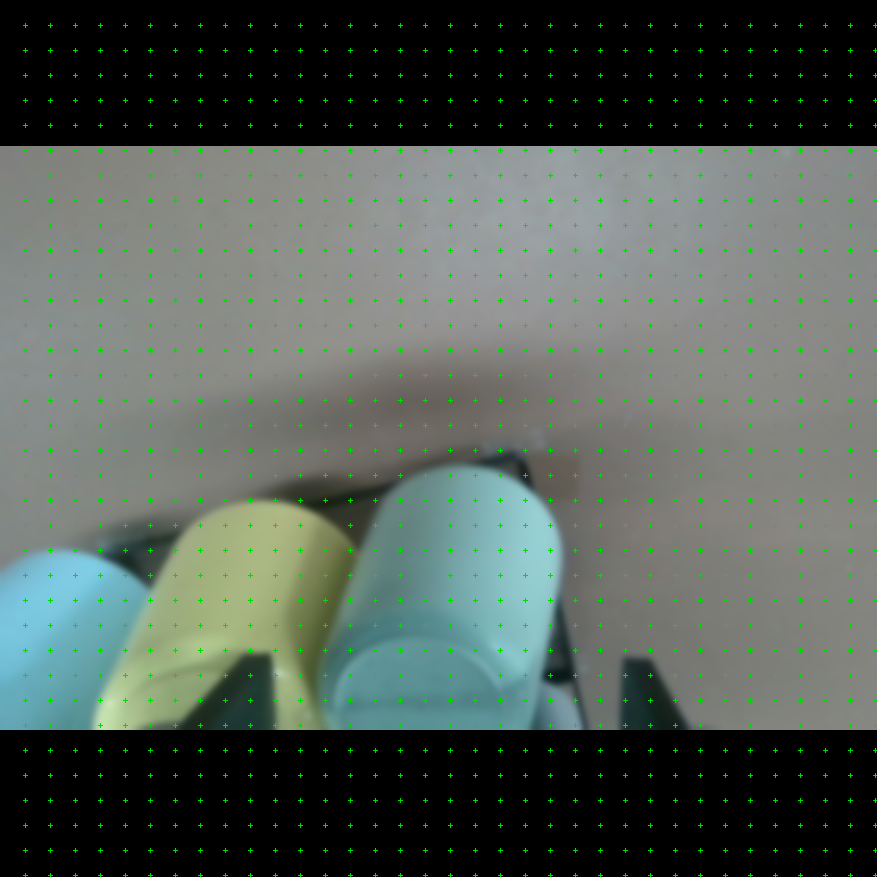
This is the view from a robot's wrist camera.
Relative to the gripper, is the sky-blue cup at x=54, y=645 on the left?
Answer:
Yes.
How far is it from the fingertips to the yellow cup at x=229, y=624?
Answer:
6.6 cm.
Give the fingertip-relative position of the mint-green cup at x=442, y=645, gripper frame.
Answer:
Left 0.2 cm; up 1.2 cm; back 0.9 cm.
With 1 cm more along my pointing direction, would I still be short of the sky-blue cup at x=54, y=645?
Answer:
Yes.
